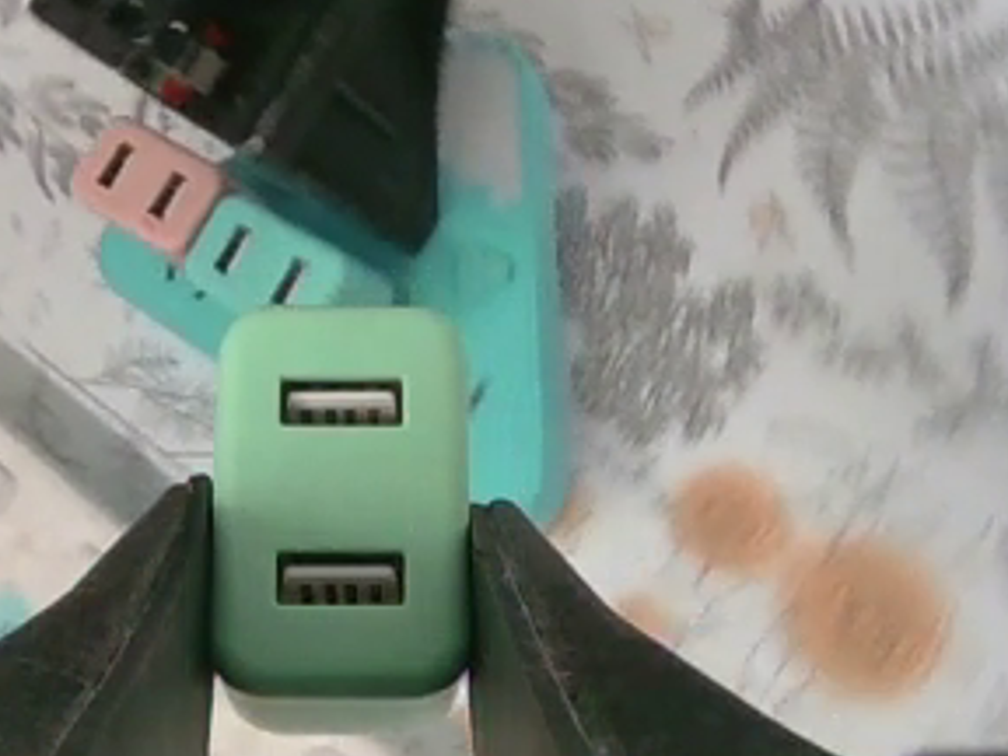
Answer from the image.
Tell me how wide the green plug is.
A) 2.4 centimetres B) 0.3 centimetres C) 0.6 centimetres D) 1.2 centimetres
A
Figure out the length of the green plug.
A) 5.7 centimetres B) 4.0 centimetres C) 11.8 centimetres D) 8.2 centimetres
B
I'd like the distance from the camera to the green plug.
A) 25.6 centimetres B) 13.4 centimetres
B
